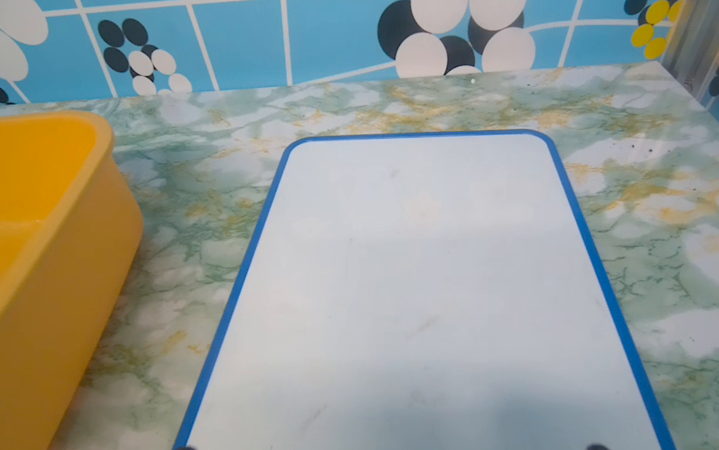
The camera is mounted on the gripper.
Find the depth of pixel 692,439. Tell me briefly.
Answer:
It's about 15.2 centimeters away.
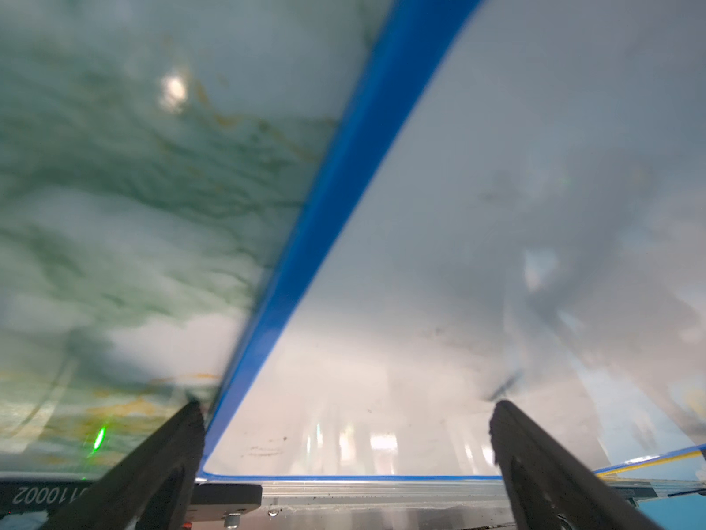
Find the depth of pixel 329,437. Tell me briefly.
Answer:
It's about 12.9 centimeters away.
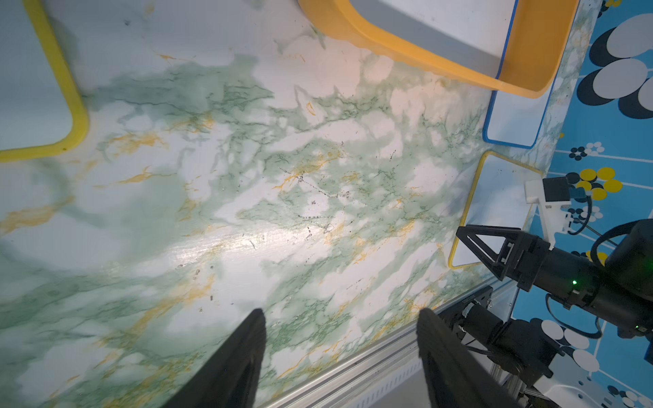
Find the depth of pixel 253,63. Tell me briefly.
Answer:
It's about 18.8 centimeters away.
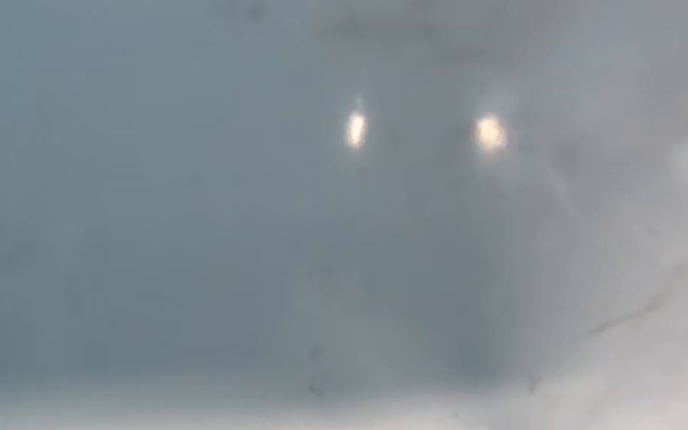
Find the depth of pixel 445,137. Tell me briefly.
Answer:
It's about 5.4 centimeters away.
